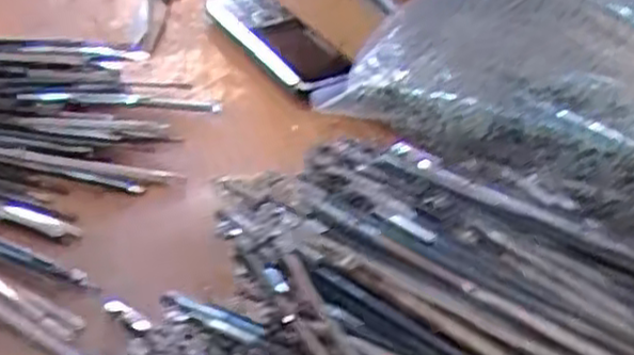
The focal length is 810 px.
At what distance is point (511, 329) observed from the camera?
0.325m

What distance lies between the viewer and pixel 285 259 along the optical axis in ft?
1.052

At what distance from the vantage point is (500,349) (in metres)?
0.322

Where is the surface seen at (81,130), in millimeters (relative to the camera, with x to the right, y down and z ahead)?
(-136, -27, 456)

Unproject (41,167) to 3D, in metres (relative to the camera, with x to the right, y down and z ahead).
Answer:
(-0.152, -0.005, 0.434)

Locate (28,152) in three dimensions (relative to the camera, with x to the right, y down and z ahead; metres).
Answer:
(-0.160, -0.014, 0.436)

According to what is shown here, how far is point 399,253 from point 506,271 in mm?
43

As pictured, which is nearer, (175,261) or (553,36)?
(175,261)

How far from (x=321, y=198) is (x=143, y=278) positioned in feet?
0.334

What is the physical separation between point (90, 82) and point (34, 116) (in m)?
0.047

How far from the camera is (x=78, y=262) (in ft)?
1.286

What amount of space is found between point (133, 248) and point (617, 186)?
0.878ft

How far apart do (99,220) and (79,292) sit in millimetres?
51

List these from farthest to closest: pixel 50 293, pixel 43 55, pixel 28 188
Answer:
pixel 43 55 → pixel 28 188 → pixel 50 293

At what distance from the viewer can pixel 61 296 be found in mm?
372

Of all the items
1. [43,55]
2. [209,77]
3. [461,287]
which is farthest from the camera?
[209,77]

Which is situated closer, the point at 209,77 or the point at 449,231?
the point at 449,231

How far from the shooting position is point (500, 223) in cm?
35.5

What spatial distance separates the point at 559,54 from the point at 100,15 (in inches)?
12.43

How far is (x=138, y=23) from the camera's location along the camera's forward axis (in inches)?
21.87

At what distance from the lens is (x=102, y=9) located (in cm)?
58.7

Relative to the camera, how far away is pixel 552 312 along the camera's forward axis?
0.329m
